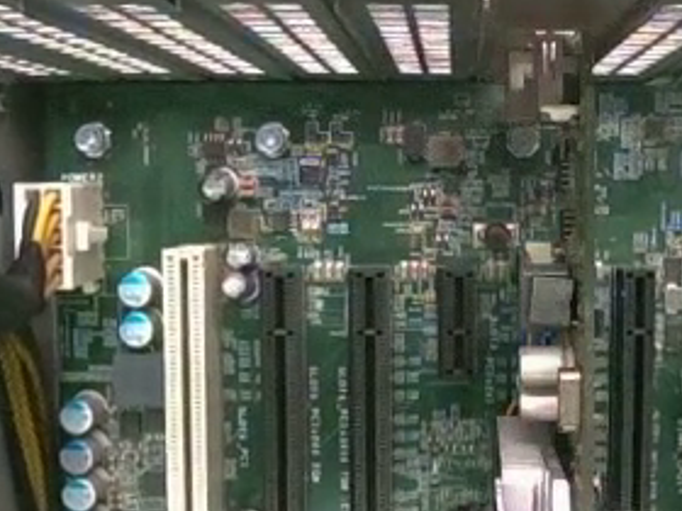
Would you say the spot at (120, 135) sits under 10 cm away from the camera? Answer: No.
